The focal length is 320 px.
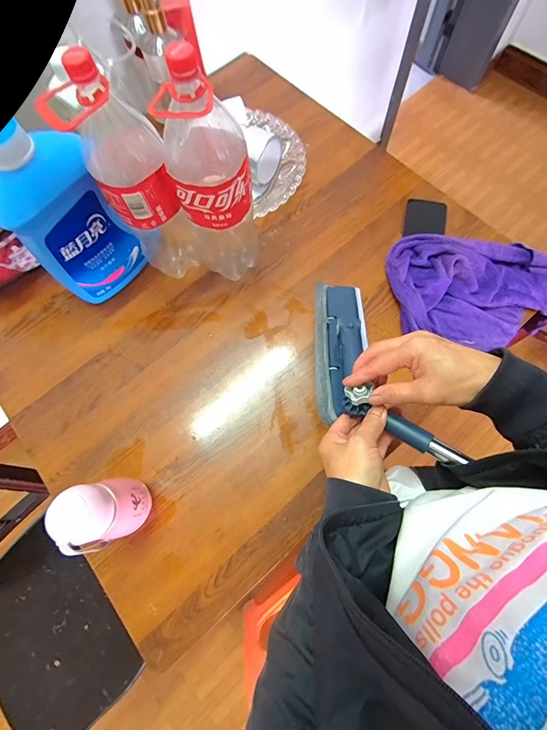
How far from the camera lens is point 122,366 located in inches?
22.52

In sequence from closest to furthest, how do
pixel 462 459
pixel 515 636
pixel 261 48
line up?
pixel 515 636 < pixel 462 459 < pixel 261 48

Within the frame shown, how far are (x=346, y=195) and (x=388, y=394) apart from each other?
51.8cm

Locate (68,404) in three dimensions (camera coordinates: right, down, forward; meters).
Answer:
(-0.353, 0.069, 0.556)

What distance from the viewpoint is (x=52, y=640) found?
71.7 cm

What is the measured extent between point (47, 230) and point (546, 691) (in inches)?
24.39

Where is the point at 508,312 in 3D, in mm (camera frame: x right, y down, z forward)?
(409, -91, 562)

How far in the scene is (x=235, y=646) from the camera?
1.100 meters

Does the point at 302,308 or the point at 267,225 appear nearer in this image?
the point at 302,308

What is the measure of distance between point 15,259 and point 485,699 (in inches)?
31.69

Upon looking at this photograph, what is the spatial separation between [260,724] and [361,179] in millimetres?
807

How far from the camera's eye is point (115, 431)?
1.762 ft

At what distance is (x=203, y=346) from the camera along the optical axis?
577 millimetres

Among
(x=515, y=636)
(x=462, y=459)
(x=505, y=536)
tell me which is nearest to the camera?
(x=515, y=636)

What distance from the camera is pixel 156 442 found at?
0.526 meters

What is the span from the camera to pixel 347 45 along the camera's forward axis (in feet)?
4.387

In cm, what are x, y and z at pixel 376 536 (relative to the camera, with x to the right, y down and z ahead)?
(8.1, 13.5, 25.5)

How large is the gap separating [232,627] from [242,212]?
1.303 m

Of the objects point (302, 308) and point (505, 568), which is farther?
point (302, 308)

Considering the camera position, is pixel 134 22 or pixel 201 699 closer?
pixel 134 22

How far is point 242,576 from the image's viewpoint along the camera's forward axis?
462 millimetres

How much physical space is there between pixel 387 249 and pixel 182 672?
1.418 meters

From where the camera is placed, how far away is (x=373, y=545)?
0.249 m
